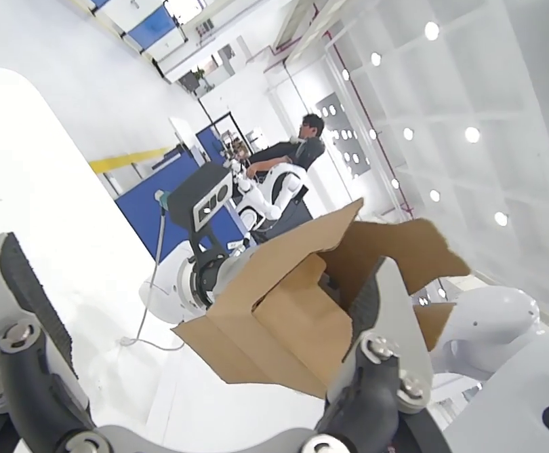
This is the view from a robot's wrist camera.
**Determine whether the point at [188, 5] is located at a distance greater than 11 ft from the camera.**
yes

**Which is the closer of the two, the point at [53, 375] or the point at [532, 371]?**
the point at [53, 375]

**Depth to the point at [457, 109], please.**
18.6 ft

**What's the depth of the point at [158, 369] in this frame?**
1.6 ft

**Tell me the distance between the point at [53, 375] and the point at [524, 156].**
20.1 ft

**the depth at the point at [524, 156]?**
16.5 ft

